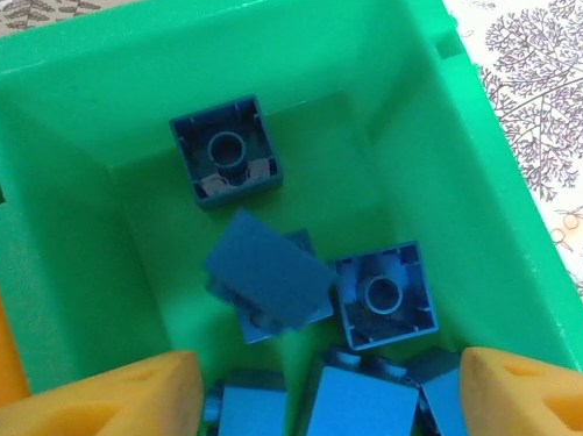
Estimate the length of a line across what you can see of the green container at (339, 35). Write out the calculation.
True span: about 11.9 cm
Opposite edges: (0, 291), (508, 152)
Apparent span = sqrt((508 - 0)^2 + (291 - 152)^2) = 527 px
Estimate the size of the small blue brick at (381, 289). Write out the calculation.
True span: about 3.1 cm
Opposite edges: (372, 252), (394, 341)
Apparent span = sqrt((394 - 372)^2 + (341 - 252)^2) = 92 px
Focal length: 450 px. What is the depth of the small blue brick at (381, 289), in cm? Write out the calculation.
Distance from the camera = focal length * true span / apparent span = 450 * 3.1 / 92 = 15.2 cm
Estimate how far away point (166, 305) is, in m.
0.167
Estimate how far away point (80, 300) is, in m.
0.106
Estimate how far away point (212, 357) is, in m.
0.166
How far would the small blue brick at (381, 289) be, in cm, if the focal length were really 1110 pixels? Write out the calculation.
Distance from the camera = focal length * true span / apparent span = 1110 * 3.1 / 92 = 37.4 cm
